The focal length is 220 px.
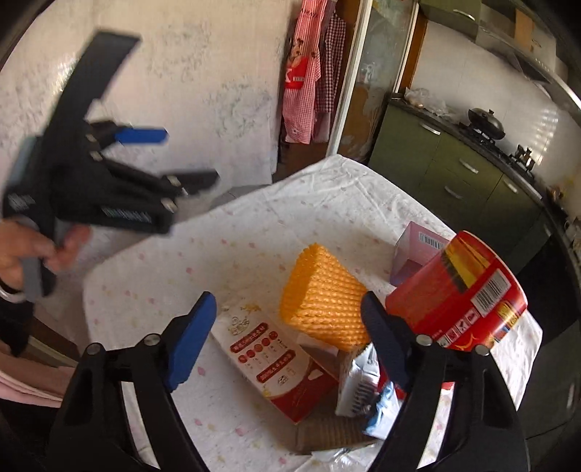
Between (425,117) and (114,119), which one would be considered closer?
(114,119)

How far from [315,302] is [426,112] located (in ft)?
5.135

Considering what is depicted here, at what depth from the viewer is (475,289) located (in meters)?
0.117

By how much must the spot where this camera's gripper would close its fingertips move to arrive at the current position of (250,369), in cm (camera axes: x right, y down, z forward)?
(-3.2, 7.2, 3.0)

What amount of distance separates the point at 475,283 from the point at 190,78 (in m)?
0.870

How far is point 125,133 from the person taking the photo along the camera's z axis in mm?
155

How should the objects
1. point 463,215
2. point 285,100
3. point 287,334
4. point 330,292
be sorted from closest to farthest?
1. point 330,292
2. point 287,334
3. point 285,100
4. point 463,215

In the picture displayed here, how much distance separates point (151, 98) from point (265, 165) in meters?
0.700

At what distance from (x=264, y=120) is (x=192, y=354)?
105.2cm

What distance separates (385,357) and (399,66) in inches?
66.89

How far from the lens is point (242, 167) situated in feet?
3.454

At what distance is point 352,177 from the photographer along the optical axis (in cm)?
40.3

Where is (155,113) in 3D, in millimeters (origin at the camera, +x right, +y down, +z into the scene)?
(-431, -404, 549)

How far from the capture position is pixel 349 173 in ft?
1.340

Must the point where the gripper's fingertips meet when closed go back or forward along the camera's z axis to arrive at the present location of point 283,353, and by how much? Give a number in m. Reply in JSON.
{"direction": "forward", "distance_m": 0.044}

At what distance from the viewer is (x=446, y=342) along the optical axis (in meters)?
0.121

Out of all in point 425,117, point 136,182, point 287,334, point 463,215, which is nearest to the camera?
point 136,182

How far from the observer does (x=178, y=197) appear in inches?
5.16

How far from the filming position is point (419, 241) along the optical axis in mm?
257

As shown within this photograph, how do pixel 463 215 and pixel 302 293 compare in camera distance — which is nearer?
pixel 302 293

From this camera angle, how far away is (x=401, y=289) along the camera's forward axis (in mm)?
186

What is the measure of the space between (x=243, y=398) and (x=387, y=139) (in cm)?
154.5

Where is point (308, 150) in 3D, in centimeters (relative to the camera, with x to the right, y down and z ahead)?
(11.1, -46.0, 111.0)

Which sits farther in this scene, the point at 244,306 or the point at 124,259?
the point at 124,259

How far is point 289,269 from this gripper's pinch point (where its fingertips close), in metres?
0.144

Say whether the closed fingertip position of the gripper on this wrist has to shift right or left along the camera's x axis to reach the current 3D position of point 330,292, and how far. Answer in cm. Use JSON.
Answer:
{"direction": "right", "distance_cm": 3.0}

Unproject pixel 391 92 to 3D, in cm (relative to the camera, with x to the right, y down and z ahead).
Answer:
(70.5, -98.9, 115.4)
